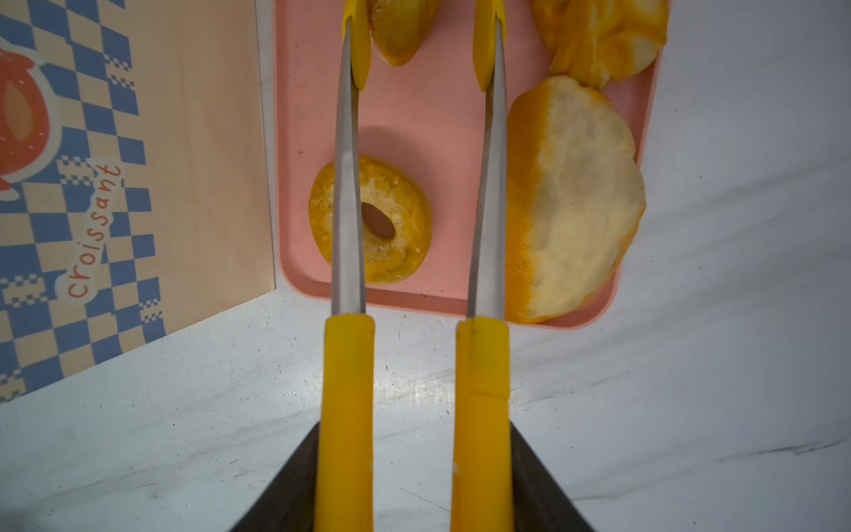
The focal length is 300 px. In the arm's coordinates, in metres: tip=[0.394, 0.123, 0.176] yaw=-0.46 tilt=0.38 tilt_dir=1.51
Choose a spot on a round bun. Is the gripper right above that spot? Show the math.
Round bun: pixel (394, 257)
Where the gripper would land: (443, 310)
Offset right in the picture ~ -0.034 m
Offset up in the picture ~ 0.042 m
Picture right, in the arm's axes = (cos(yaw), sin(yaw)) = (cos(-0.46), sin(-0.46)) = (0.896, -0.444)
Picture up, in the arm's axes = (-sin(yaw), cos(yaw)) = (0.444, 0.896)
Move = offset right * picture right + offset up * picture up = -0.034 * (0.896, -0.444) + 0.042 * (0.444, 0.896) = (-0.012, 0.053) m
Goal = tip + move = (0.394, 0.123) + (-0.012, 0.053) = (0.382, 0.176) m
Length of the move = sqrt((-0.012)**2 + 0.053**2) = 0.054 m
Lined up (within 0.02 m)? 0.054 >= 0.02, so no
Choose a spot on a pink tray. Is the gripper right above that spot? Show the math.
Pink tray: pixel (421, 100)
Where the gripper would land: (443, 310)
Offset right in the picture ~ -0.020 m
Offset up in the picture ~ 0.152 m
Picture right, in the arm's axes = (cos(yaw), sin(yaw)) = (cos(-0.46), sin(-0.46)) = (0.896, -0.444)
Picture up, in the arm's axes = (-sin(yaw), cos(yaw)) = (0.444, 0.896)
Move = offset right * picture right + offset up * picture up = -0.020 * (0.896, -0.444) + 0.152 * (0.444, 0.896) = (0.050, 0.145) m
Goal = tip + move = (0.394, 0.123) + (0.050, 0.145) = (0.444, 0.268) m
Length of the move = sqrt(0.050**2 + 0.145**2) = 0.153 m
Lined up (within 0.02 m)? 0.153 >= 0.02, so no
